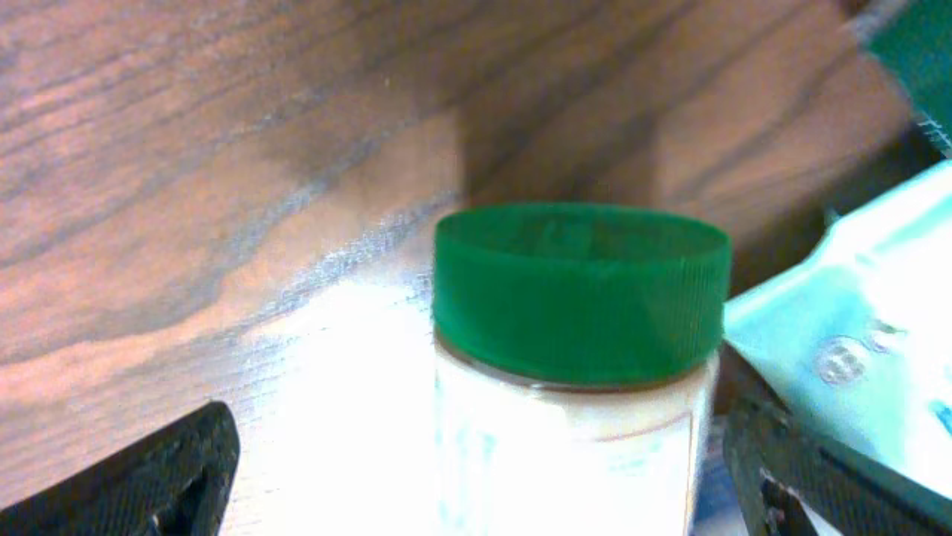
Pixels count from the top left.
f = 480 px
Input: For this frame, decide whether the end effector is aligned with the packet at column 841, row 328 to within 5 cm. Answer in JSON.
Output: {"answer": false}
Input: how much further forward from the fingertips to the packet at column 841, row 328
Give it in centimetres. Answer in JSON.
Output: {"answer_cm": 4.6}
